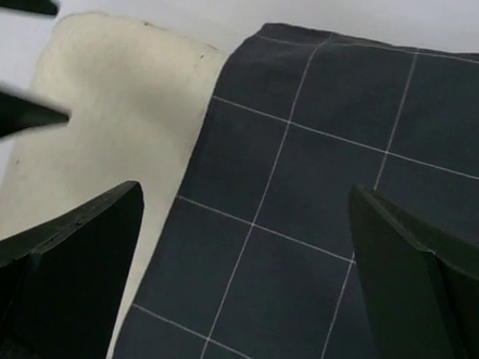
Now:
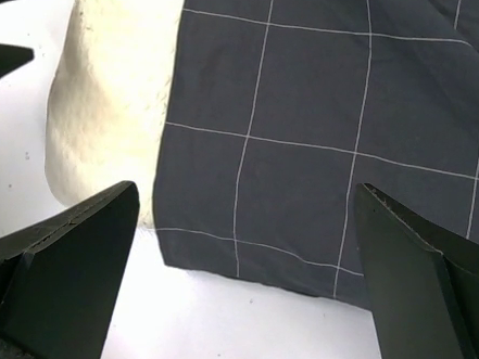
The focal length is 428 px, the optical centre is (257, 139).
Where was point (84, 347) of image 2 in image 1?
on the gripper
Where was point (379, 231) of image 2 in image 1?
on the gripper
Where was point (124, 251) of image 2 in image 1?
on the gripper
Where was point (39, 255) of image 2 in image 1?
on the gripper
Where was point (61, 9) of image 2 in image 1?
hidden
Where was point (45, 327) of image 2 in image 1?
on the gripper
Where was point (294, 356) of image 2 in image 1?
out of view
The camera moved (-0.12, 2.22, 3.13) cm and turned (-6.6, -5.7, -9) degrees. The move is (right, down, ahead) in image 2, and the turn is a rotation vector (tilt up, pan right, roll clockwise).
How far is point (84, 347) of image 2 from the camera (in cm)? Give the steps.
In image 1: it moves with the camera, so can't triangulate
Depth: about 10.6 cm
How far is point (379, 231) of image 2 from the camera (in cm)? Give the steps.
In image 1: it moves with the camera, so can't triangulate
Depth: about 11.7 cm
